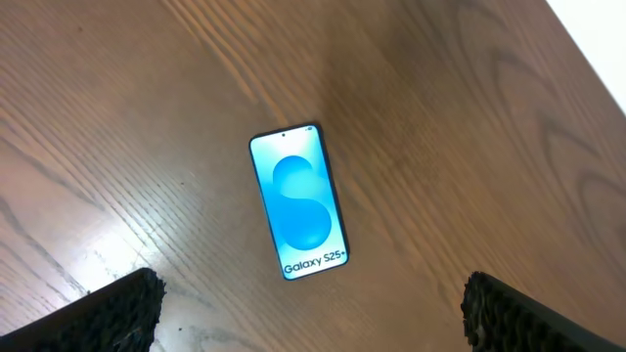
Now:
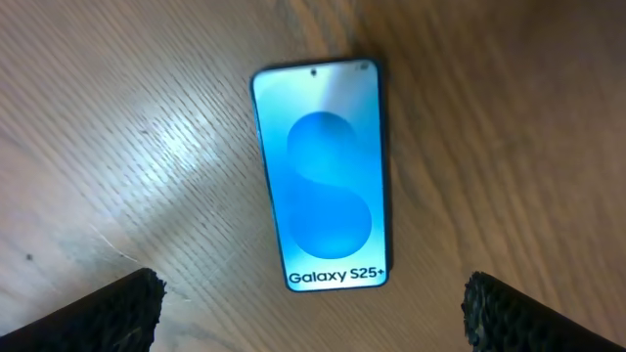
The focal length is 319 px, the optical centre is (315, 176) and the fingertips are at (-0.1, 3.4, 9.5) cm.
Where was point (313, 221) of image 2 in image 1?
[295, 224]
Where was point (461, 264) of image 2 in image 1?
[392, 242]
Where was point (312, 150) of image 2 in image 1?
[289, 178]
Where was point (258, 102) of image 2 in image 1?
[254, 154]
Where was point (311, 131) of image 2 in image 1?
[287, 167]
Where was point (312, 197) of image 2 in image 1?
[292, 208]
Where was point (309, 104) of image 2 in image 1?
[283, 152]
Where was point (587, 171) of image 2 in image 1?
[442, 171]
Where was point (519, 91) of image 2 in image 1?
[394, 133]
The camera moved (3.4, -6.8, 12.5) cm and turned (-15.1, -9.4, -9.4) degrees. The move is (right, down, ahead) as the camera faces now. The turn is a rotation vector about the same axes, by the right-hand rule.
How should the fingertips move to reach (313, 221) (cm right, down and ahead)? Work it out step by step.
Match in image 1: (295, 224)
Lens distortion: small
With the camera's turn undone = (295, 224) rotated by (15.1, 9.4, 9.4) degrees = (347, 140)
Disparity in y = 140 - 221 = -81 px
Pixels from centre = 140 - 176 = -36 px
Depth = (focal length × move down - pixels from centre × move ahead) / disparity = (319 × (-6.8) - (-36) × 12.5) / (-81) = (-2169.2 - (-450)) / (-81) = -1719.2 / (-81) = 21.2 cm
Right of the camera = (x - centre x) × depth / focal length = (313 - 315) × 21.2 / 319 = -0.1 cm
Down from the camera = (y - centre y) × depth / focal length = (221 - 176) × 21.2 / 319 = 3.0 cm
From the fingertips = (right, down, depth) - fingertips = (-0.1, 3.0, 21.2) - (-0.1, 3.4, 9.5) = (0.0, -0.4, 11.7) cm
Is that point where the fingertips would close? no
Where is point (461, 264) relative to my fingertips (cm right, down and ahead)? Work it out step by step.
Match in image 1: (392, 242)
Lens distortion: small
With the camera's turn undone = (392, 242) rotated by (15.1, 9.4, 9.4) degrees = (442, 175)
Disparity in y = 175 - 264 = -89 px
Pixels from centre = 175 - 176 = -1 px
Depth = (focal length × move down - pixels from centre × move ahead) / disparity = (319 × (-6.8) - (-1) × 12.5) / (-89) = (-2169.2 - (-12.5)) / (-89) = -2156.7 / (-89) = 24.2 cm
Right of the camera = (x - centre x) × depth / focal length = (461 - 315) × 24.2 / 319 = 11.1 cm
Down from the camera = (y - centre y) × depth / focal length = (264 - 176) × 24.2 / 319 = 6.7 cm
From the fingertips = (right, down, depth) - fingertips = (11.1, 6.7, 24.2) - (-0.1, 3.4, 9.5) = (11.2, 3.3, 14.7) cm
Is that point where the fingertips would close? no
